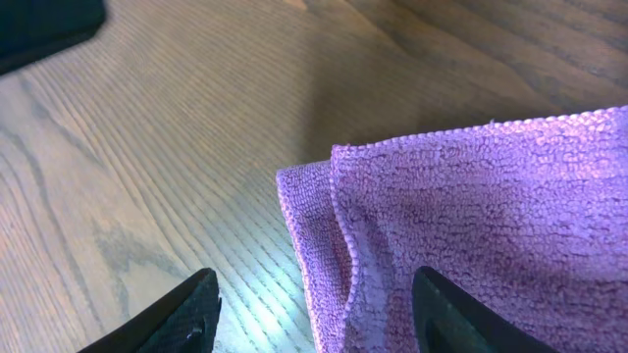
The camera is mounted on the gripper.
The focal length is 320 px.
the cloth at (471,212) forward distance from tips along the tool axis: 3 cm.
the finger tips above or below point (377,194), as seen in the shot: Below.
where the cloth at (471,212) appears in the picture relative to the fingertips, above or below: Above.
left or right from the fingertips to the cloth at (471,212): Right.
